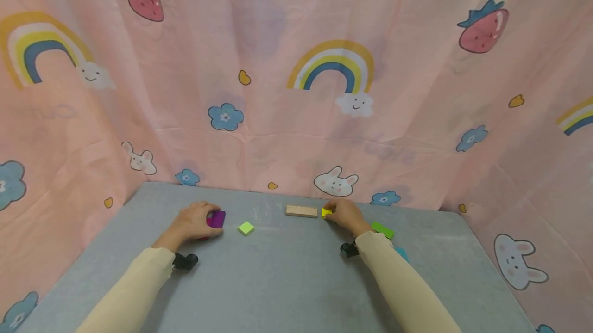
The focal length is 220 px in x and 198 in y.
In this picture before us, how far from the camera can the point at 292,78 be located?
0.477 meters

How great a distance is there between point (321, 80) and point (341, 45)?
0.080 metres

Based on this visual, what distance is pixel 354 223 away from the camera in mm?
525

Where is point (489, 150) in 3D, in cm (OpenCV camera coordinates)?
(50.7, -4.6, 56.6)

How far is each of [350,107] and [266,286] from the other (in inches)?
18.88

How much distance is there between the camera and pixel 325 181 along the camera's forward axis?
0.661 m

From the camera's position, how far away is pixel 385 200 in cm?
68.5

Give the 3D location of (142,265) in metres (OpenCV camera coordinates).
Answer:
(-0.263, 0.198, 0.403)

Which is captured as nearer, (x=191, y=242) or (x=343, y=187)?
(x=191, y=242)

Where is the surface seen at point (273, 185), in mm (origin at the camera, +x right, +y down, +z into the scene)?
(-46, 67, 693)

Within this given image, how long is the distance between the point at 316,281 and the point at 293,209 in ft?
0.706

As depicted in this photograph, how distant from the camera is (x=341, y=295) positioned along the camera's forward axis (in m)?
0.486

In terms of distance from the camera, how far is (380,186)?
0.655 meters

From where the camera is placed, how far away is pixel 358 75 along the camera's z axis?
1.506 ft

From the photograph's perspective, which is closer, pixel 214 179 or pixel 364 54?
pixel 364 54

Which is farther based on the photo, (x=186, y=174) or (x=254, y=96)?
(x=186, y=174)

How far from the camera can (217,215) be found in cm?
62.0

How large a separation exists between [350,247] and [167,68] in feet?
1.942

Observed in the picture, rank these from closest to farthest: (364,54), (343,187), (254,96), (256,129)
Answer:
(364,54) → (254,96) → (256,129) → (343,187)

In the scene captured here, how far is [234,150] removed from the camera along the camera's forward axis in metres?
0.610

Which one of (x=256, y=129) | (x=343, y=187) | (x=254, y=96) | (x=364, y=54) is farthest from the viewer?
(x=343, y=187)

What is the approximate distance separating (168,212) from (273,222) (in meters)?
0.293

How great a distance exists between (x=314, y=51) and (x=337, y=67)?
0.059 metres
